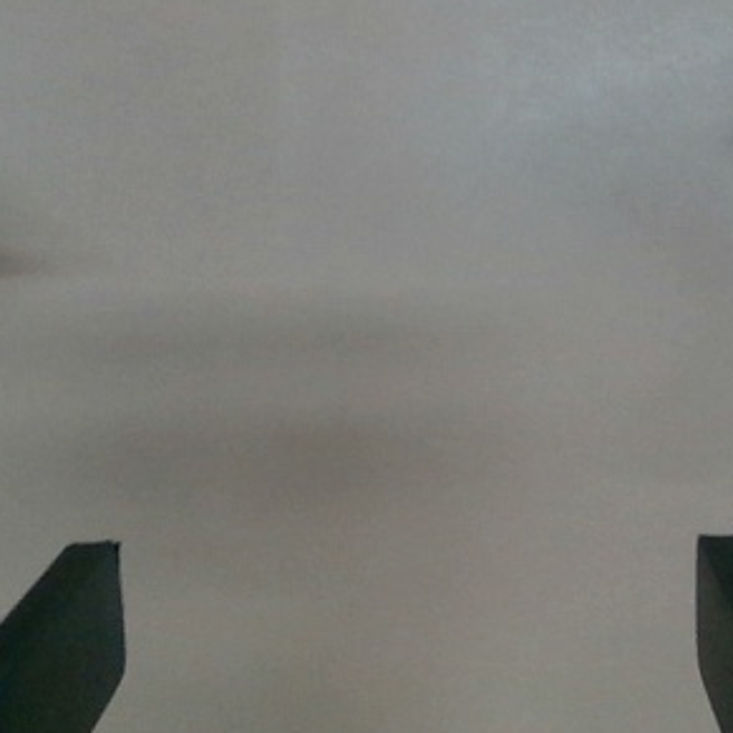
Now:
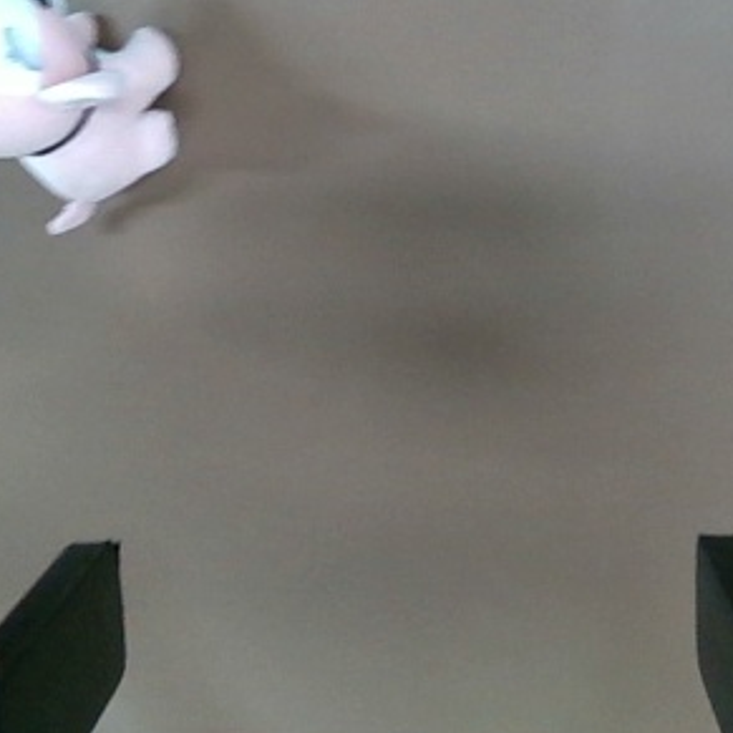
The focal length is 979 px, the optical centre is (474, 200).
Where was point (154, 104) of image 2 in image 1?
out of view
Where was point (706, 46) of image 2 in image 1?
[360, 188]
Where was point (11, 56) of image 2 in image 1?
out of view
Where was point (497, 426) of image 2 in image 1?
[185, 569]
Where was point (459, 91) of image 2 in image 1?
[131, 239]
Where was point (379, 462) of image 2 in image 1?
hidden
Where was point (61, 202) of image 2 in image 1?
out of view
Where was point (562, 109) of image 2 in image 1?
[231, 251]
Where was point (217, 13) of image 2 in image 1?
out of view
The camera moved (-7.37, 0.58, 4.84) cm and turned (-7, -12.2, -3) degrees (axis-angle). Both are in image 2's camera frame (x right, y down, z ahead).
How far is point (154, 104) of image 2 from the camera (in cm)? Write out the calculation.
Same point in image 1: out of view, so can't triangulate
Estimated depth ≈ 66.0 cm
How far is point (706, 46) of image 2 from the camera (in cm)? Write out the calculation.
Same point in image 1: (360, 188)
Lens distortion: small
Corrected for the turn = (360, 188) rotated by (7, 12.2, 3) degrees = (573, 67)
Parallax in x = 573 - 706 = -133 px
Pixels from centre = 573 - 474 = 99 px
Depth = (focal length * move right - pixels from centre * move ahead) / parallax = (979 * (-7.37) - 99 * 4.84) / (-133) = (-7215.23 - 479.16) / (-133) = -7694.39 / (-133) = 57.9 cm
